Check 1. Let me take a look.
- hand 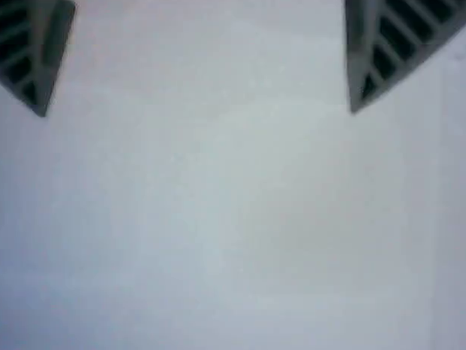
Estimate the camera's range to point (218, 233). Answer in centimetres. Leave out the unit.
19.3
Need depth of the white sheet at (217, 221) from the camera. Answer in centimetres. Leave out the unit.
19.3
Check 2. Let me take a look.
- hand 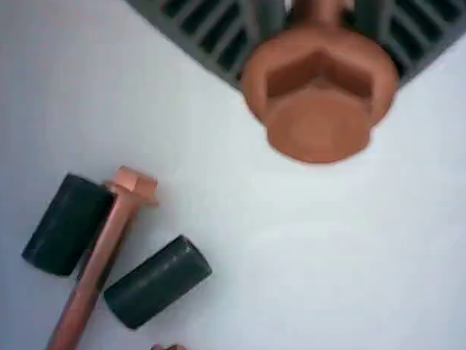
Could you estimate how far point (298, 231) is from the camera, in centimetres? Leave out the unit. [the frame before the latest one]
19.1
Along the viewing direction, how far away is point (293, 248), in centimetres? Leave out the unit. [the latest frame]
26.8
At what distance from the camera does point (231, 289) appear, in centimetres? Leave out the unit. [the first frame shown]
19.0
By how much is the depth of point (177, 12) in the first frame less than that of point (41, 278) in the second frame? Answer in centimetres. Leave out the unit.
7.0
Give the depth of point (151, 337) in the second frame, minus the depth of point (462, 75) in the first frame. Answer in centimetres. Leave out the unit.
8.1
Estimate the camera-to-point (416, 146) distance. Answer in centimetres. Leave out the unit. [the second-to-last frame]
19.2
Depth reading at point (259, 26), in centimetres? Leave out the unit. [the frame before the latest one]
20.0
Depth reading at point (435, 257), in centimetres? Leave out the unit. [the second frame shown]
26.9
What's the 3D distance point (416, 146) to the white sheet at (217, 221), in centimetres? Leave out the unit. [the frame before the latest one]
12.0
